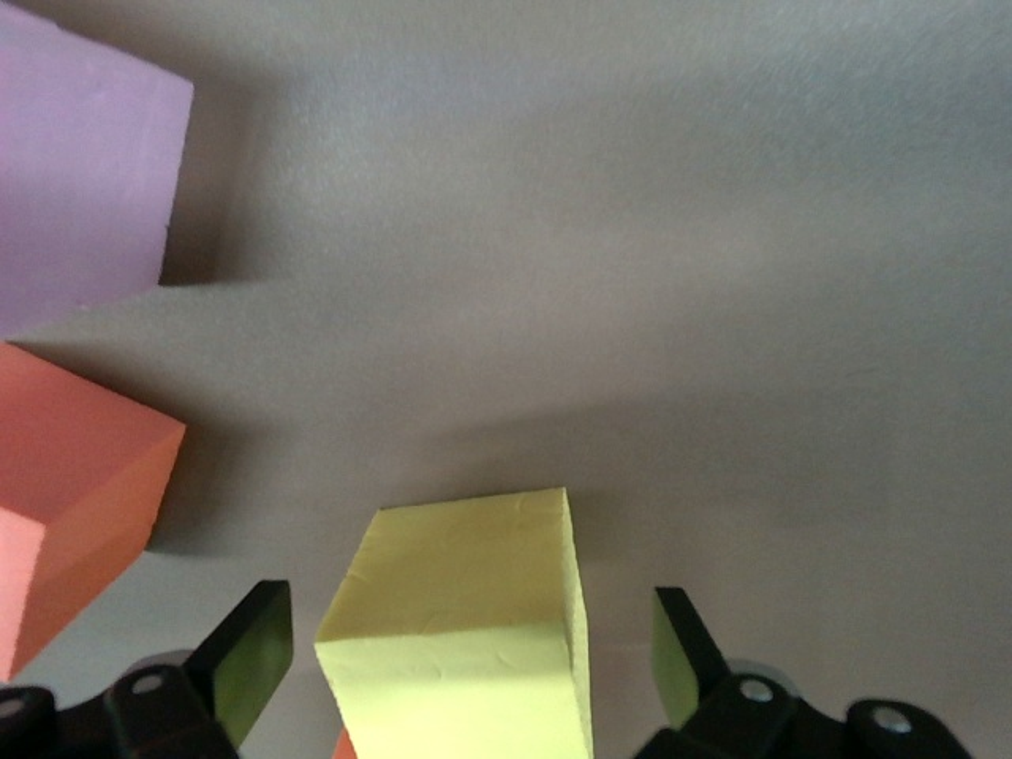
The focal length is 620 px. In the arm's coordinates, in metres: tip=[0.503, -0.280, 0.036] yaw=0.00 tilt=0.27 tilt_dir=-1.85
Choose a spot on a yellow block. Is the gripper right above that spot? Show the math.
Yellow block: at (451, 639)
Going straight down, the gripper lands at: (472, 618)
Offset right in the image ~ -0.002 m
Offset up in the image ~ 0.009 m, after correcting for the viewing angle (in raw pixels, the point is below the landing spot)
Image right, in the arm's axes = (cos(yaw), sin(yaw)) = (cos(0.00), sin(0.00)) = (1.000, 0.000)
Image up, in the arm's axes = (-sin(yaw), cos(yaw)) = (0.000, 1.000)
Move = offset right * image right + offset up * image up = -0.002 * (1.000, 0.000) + 0.009 * (0.000, 1.000) = (-0.002, 0.009) m
New position = tip + move = (0.503, -0.280) + (-0.002, 0.009) = (0.501, -0.271) m
Length of the move = sqrt((-0.002)**2 + 0.009**2) = 0.009 m
Lined up (within 0.02 m)? 0.009 < 0.02, so yes
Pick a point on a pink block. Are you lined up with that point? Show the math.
Pink block: at (92, 119)
Going straight down, the gripper lands at: (472, 618)
Offset right in the image ~ -0.078 m
Offset up in the image ~ 0.126 m
Image right, in the arm's axes = (cos(yaw), sin(yaw)) = (cos(0.00), sin(0.00)) = (1.000, 0.000)
Image up, in the arm's axes = (-sin(yaw), cos(yaw)) = (0.000, 1.000)
Move = offset right * image right + offset up * image up = -0.078 * (1.000, 0.000) + 0.126 * (0.000, 1.000) = (-0.078, 0.126) m
New position = tip + move = (0.503, -0.280) + (-0.078, 0.126) = (0.425, -0.154) m
Length of the move = sqrt((-0.078)**2 + 0.126**2) = 0.148 m
Lined up (within 0.02 m)? 0.148 >= 0.02, so no
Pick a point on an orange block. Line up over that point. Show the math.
Orange block: at (86, 454)
Going straight down, the gripper lands at: (472, 618)
Offset right in the image ~ -0.110 m
Offset up in the image ~ 0.041 m
Image right, in the arm's axes = (cos(yaw), sin(yaw)) = (cos(0.00), sin(0.00)) = (1.000, 0.000)
Image up, in the arm's axes = (-sin(yaw), cos(yaw)) = (0.000, 1.000)
Move = offset right * image right + offset up * image up = -0.110 * (1.000, 0.000) + 0.041 * (0.000, 1.000) = (-0.110, 0.041) m
New position = tip + move = (0.503, -0.280) + (-0.110, 0.041) = (0.393, -0.239) m
Length of the move = sqrt((-0.110)**2 + 0.041**2) = 0.117 m
Lined up before the move (within 0.02 m)? 0.117 >= 0.02, so no
